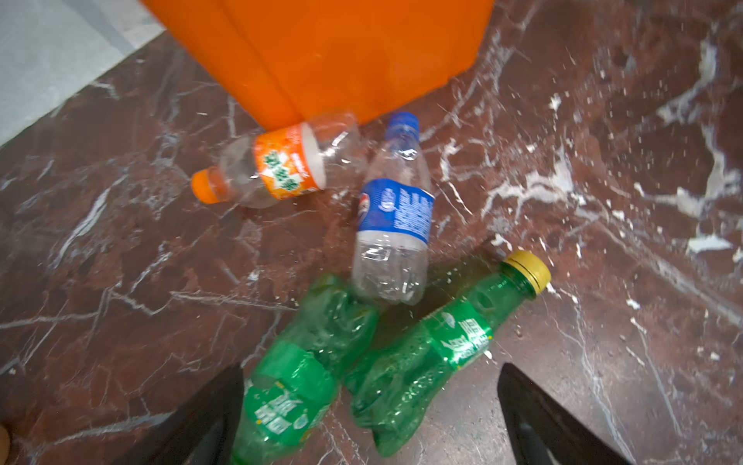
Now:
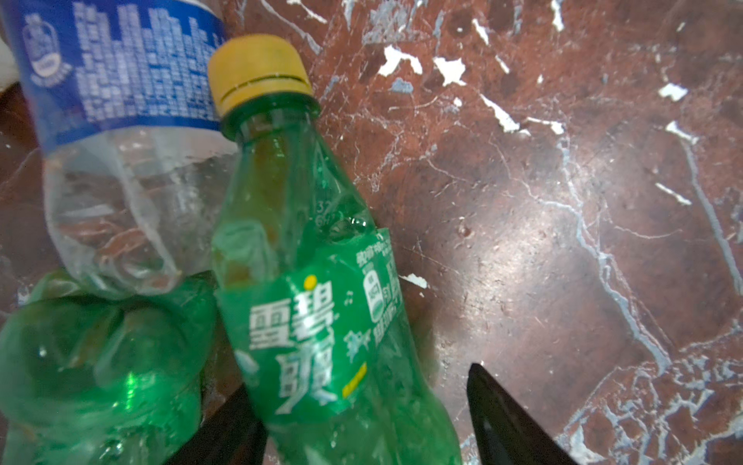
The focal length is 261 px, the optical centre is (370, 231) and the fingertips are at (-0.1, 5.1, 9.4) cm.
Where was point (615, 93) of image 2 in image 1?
[605, 294]
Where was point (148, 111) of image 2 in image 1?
[413, 230]
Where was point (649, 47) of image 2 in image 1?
[621, 279]
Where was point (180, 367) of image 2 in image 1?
[368, 334]
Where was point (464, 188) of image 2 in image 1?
[523, 311]
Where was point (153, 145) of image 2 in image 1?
[411, 242]
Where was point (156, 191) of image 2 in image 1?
[404, 259]
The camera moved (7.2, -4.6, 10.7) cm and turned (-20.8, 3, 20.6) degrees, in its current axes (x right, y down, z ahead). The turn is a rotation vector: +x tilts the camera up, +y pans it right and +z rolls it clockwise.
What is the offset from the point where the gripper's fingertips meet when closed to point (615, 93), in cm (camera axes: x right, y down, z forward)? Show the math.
Same point in image 1: (605, 294)
Lens distortion: small
Corrected for the turn = (605, 294) rotated by (20.8, -3, -20.6) degrees = (580, 116)
Disparity in x = 580 - 615 = -35 px
Pixels from centre = 580 - 370 = 210 px
Depth = (focal length * move right - pixels from centre * move ahead) / disparity = (261 * 7.2 - 210 * 10.7) / (-35) = (1879.2 - 2247) / (-35) = -367.8 / (-35) = 10.5 cm
Right of the camera: about 9.9 cm
Down from the camera: about -5.2 cm
Offset = (right, down, depth) - fingertips = (9.9, -5.2, 10.5) - (-0.1, 5.1, 9.4) = (10.0, -10.3, 1.1) cm
Would the fingertips close on that exact spot? no
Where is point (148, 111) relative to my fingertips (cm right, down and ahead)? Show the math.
Same point in image 1: (413, 230)
Lens distortion: small
Corrected for the turn = (413, 230) rotated by (20.8, -3, -20.6) degrees = (381, 119)
Disparity in x = 381 - 148 = 233 px
Pixels from centre = 381 - 370 = 11 px
Depth = (focal length * move right - pixels from centre * move ahead) / disparity = (261 * 7.2 - 11 * 10.7) / 233 = (1879.2 - 117.7) / 233 = 1761.5 / 233 = 7.6 cm
Right of the camera: about -6.4 cm
Down from the camera: about -3.3 cm
Offset = (right, down, depth) - fingertips = (-6.4, -3.3, 7.6) - (-0.1, 5.1, 9.4) = (-6.3, -8.4, -1.8) cm
Would the fingertips close on that exact spot? no
